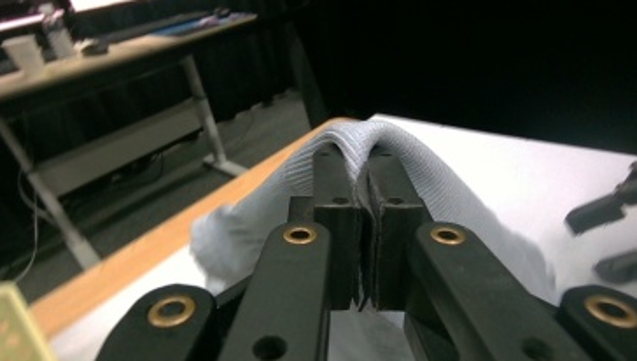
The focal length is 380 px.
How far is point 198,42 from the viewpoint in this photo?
1225mm

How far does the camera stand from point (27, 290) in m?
1.439

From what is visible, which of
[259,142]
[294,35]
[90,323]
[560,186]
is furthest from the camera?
[259,142]

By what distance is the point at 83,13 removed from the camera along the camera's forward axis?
4.681 ft

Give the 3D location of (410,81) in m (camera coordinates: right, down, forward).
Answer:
(0.280, -0.300, 1.159)

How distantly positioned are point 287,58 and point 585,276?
8.446ft

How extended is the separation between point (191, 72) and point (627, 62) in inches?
62.43

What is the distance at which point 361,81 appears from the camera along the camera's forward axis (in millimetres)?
1371

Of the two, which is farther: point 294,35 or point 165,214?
point 165,214

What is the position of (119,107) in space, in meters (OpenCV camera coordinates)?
(-0.983, -0.359, 1.902)

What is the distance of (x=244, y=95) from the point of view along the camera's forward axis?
2.515 meters

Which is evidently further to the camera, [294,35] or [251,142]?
[251,142]

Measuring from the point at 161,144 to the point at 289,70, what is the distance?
1.210 meters

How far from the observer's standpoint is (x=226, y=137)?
7.689ft

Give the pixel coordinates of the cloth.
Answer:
[410,169]

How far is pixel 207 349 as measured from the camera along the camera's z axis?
59 millimetres

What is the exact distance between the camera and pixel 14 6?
128.5 cm

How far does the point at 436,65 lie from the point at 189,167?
1.492 metres
